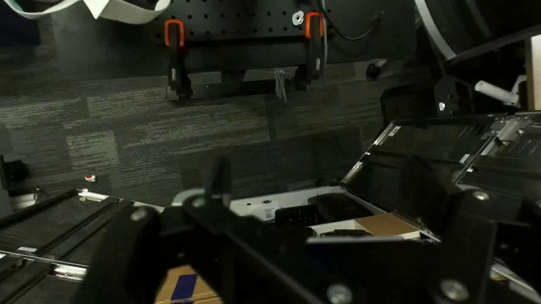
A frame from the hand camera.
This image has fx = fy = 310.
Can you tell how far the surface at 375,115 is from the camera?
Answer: It's roughly 1615 mm from the lens.
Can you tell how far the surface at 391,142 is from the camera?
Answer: It's roughly 1380 mm from the lens.
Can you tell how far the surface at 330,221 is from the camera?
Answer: It's roughly 1086 mm from the lens.
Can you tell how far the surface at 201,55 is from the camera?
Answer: It's roughly 545 mm from the lens.
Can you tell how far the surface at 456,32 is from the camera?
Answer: It's roughly 1117 mm from the lens.
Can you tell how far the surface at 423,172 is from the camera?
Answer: It's roughly 141 mm from the lens.
